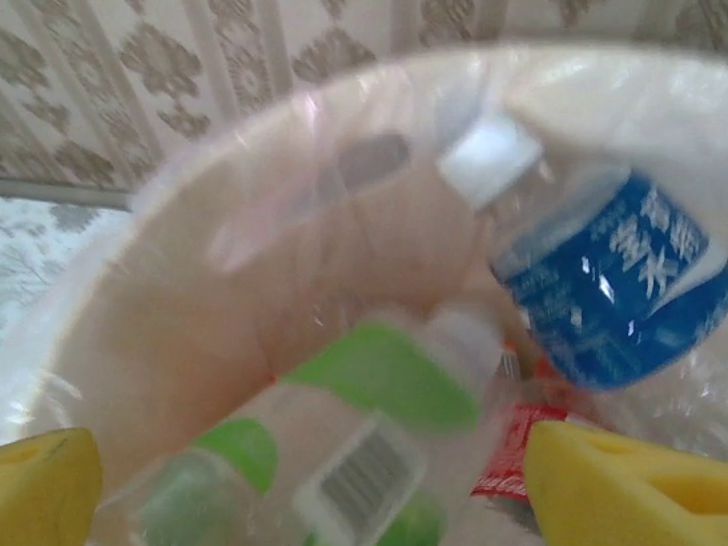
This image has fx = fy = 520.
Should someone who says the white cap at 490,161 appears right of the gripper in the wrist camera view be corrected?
no

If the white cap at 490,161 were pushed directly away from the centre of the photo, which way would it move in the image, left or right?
right

